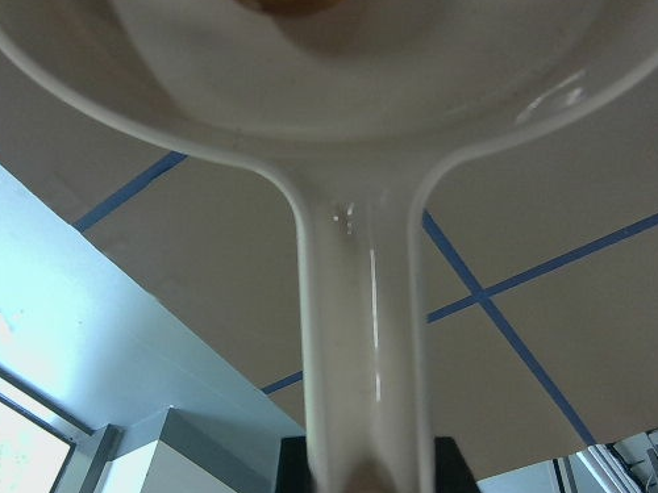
The spot at pixel (607, 11) or the spot at pixel (116, 250), which one's closer? Answer: The spot at pixel (607, 11)
Find the depth of the spot at pixel (361, 234). Answer: Around 15.0 cm
the camera and the spot at pixel (8, 90) more than 30 cm apart? Write 1 for yes and 0 for no. Answer: 1
How far apart, point to point, are the spot at pixel (607, 11) and the spot at pixel (8, 90)? Answer: Around 38.2 cm
Find out if the spot at pixel (466, 454) is farther than 95 cm from the camera
Write 1 for yes and 0 for no. Answer: 0
How far off is the spot at pixel (459, 383) from whoever took this picture? Answer: Around 56.3 cm
Range to the spot at pixel (552, 4)? Answer: Around 20.8 cm
